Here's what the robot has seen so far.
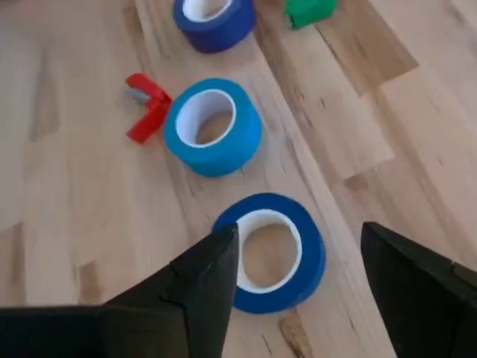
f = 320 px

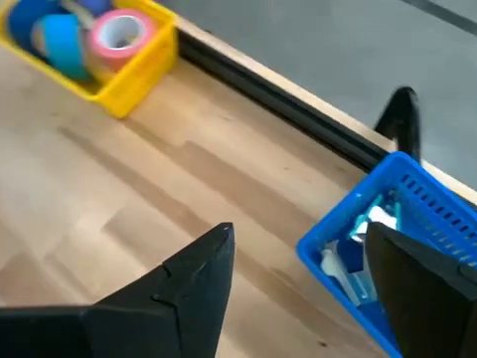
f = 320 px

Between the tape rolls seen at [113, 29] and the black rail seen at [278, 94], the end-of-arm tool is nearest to the black rail.
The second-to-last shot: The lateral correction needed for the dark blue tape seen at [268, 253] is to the left.
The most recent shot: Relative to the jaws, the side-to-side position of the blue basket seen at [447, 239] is 13 cm right.
